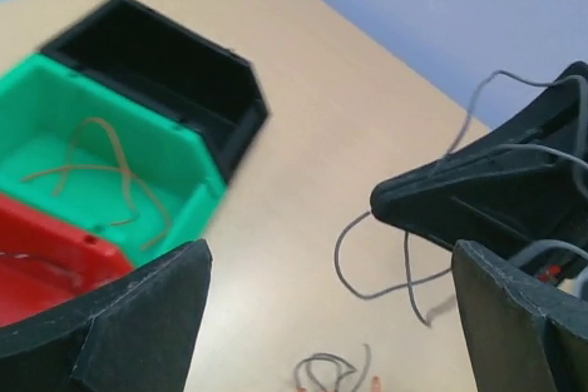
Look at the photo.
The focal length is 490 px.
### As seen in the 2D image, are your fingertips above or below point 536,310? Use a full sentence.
In the 2D image, the fingertips are above point 536,310.

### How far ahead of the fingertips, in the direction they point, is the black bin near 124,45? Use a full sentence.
The remaining forward travel before the fingers are even with the black bin near 124,45 is 34.4 cm.

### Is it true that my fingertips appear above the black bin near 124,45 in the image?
No.

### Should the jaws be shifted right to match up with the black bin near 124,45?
no

